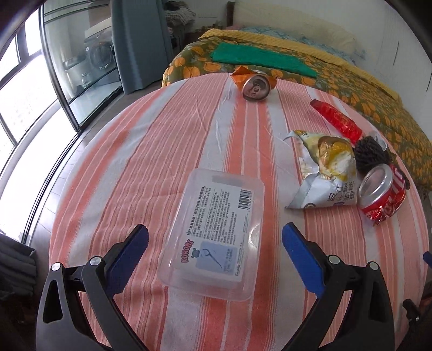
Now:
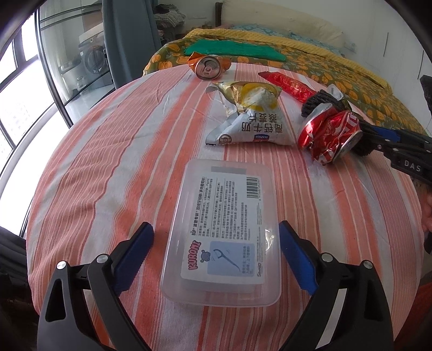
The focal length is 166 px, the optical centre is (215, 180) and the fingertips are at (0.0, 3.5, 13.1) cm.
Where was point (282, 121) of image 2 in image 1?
[355, 187]
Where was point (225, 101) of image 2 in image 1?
[306, 156]
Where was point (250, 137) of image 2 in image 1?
[331, 204]
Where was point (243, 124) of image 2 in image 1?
[330, 195]
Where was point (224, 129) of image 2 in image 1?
[308, 194]
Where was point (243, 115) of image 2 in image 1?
[331, 185]
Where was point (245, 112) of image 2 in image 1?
[332, 180]
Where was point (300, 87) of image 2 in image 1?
[349, 125]
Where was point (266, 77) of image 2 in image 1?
[318, 109]
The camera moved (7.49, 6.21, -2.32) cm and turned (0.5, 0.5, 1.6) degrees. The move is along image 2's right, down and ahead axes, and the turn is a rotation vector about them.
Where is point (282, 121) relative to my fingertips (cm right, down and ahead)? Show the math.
In image 1: (355, 187)
Lens distortion: too large to triangulate
Depth by eye ≈ 14.7 cm
Right of the camera ≈ 6.7 cm
Down from the camera ≈ -5.9 cm
Offset = (right, down, depth) − fingertips = (6.7, -5.9, 14.7) − (0.0, 3.5, 13.1) = (6.7, -9.4, 1.6) cm
Between the fingers? no
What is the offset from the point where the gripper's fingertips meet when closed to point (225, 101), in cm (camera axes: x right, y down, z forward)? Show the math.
In image 1: (306, 156)
Lens distortion: too large to triangulate
Depth by eye ≈ 16.6 cm
Right of the camera ≈ 1.1 cm
Down from the camera ≈ -8.7 cm
Offset = (right, down, depth) − fingertips = (1.1, -8.7, 16.6) − (0.0, 3.5, 13.1) = (1.1, -12.2, 3.5) cm
Between the fingers? no
